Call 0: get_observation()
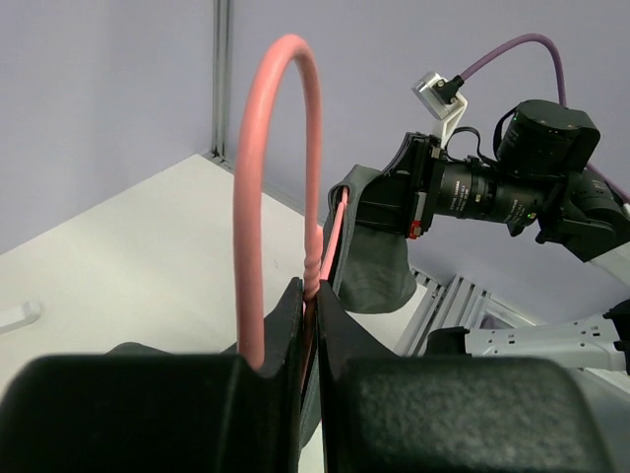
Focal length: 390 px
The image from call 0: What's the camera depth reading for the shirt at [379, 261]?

431mm

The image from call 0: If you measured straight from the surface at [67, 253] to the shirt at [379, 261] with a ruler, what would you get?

636mm

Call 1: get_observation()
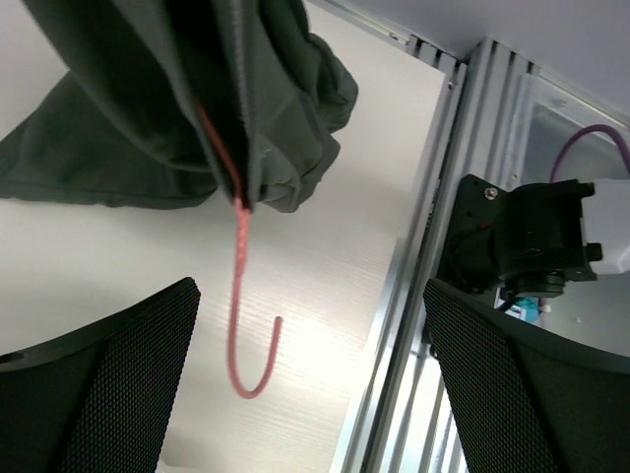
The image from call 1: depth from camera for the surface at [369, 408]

362mm

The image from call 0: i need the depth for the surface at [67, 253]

740mm

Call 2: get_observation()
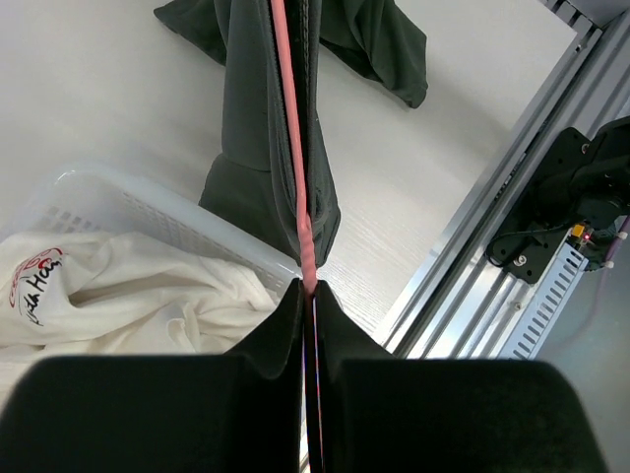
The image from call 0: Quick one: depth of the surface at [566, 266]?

761mm

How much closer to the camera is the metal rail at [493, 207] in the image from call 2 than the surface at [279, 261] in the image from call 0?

372mm

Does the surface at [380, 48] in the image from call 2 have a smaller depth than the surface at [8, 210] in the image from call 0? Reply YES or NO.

YES

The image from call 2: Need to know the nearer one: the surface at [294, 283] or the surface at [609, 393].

the surface at [294, 283]

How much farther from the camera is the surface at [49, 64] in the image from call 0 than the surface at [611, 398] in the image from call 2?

165mm

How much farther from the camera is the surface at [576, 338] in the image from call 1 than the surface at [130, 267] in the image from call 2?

167mm

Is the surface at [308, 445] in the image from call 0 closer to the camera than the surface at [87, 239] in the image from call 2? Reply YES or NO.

NO

